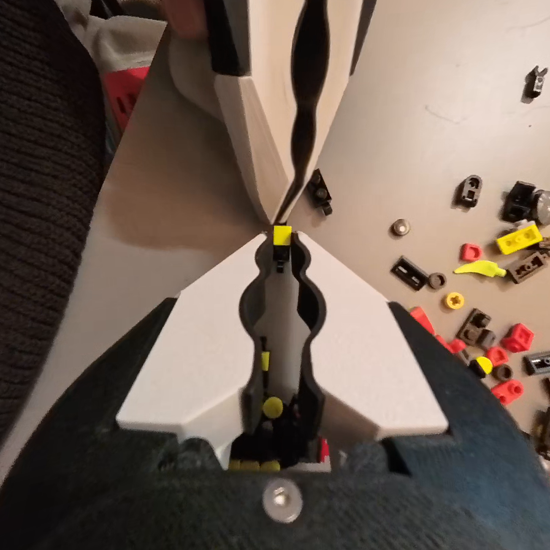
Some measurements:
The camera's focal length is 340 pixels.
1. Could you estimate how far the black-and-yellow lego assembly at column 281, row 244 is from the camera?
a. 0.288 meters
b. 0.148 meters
b.
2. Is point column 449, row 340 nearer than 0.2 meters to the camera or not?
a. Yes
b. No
a.
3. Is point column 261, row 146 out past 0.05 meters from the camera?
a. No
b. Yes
b.
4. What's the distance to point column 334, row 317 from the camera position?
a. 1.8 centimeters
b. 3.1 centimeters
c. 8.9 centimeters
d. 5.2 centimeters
c.
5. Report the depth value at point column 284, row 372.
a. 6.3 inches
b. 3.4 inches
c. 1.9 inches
a.
